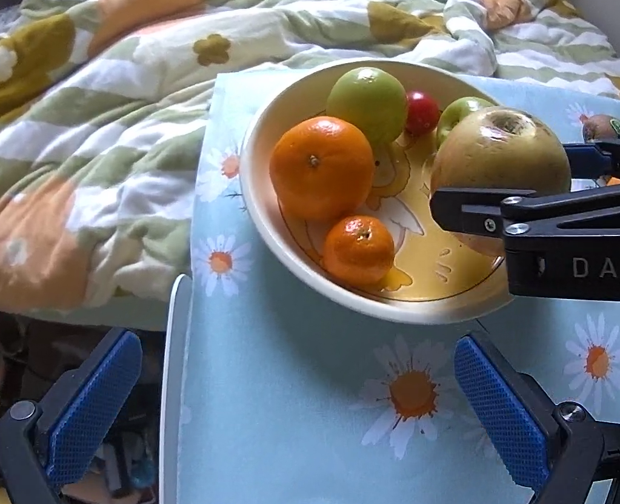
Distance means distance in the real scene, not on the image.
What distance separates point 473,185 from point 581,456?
0.120m

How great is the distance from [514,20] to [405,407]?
953 millimetres

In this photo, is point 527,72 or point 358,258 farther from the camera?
point 527,72

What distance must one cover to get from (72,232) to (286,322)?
39.4 cm

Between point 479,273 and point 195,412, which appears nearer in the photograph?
point 195,412

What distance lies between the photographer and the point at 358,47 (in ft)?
2.018

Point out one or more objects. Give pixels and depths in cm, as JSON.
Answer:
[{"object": "apple", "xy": [499, 157], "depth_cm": 13.8}, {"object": "flowered quilt", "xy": [60, 97], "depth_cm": 49.6}, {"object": "daisy tablecloth", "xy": [333, 461], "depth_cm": 16.7}]

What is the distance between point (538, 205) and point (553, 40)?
3.059ft

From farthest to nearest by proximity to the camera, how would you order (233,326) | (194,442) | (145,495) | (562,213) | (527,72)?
(527,72), (145,495), (233,326), (194,442), (562,213)

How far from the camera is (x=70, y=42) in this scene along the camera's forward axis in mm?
520

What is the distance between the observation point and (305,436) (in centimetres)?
17.3

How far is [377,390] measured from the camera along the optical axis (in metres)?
0.185

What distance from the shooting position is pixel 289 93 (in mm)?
237

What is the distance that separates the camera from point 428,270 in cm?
20.9

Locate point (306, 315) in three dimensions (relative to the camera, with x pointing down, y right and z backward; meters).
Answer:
(0.035, -0.002, -0.204)

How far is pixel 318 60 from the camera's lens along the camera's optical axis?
1.870 feet

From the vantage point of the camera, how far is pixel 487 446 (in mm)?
168

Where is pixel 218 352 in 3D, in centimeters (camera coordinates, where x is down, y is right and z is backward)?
(5.4, -4.8, -19.0)
